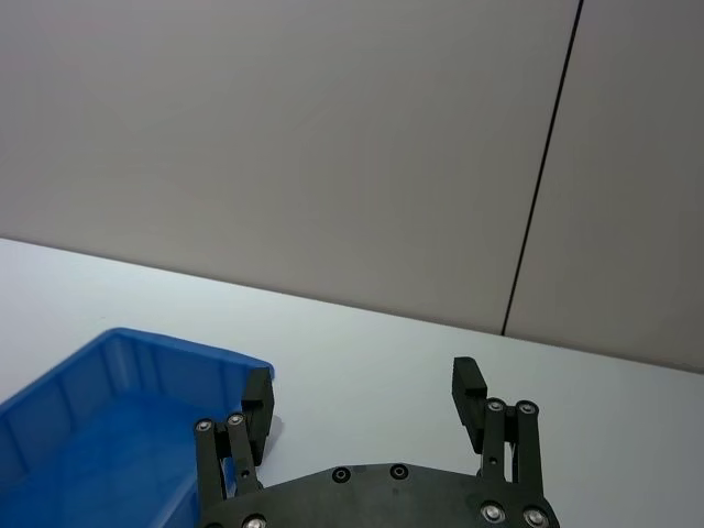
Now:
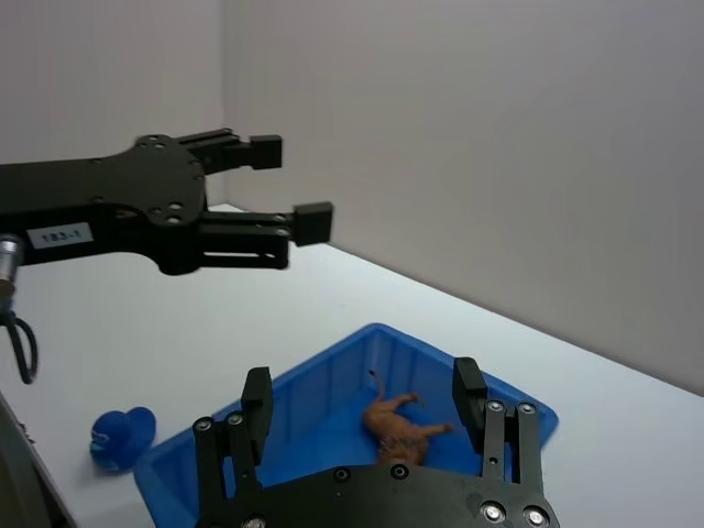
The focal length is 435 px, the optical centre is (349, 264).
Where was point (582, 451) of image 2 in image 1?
[321, 391]
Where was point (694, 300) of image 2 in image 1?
[395, 247]
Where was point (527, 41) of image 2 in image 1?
[224, 39]
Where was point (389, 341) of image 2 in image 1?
[130, 344]
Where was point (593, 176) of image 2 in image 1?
[304, 157]
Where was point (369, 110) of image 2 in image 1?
[94, 111]
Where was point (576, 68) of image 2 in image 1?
[269, 63]
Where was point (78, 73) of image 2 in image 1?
out of view
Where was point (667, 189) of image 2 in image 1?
[357, 162]
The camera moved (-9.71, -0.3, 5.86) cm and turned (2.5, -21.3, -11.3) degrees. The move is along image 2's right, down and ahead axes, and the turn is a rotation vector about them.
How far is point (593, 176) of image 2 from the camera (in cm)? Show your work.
Match in image 1: (304, 157)
Lens distortion: small
With the camera's turn undone = (304, 157) rotated by (-2.5, 21.3, 11.3) degrees = (488, 183)
Shift in x = 488 - 593 = -105 px
Pixels from centre = 488 - 349 = 139 px
Depth = (focal length × move right - pixels from centre × move ahead) / shift = (435 × (-9.71) - 139 × 5.86) / (-105) = (-4223.85 - 814.54) / (-105) = -5038.39 / (-105) = 48.0 cm
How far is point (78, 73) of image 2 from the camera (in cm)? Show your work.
Match in image 1: out of view, so can't triangulate
Depth ≈ 63.3 cm
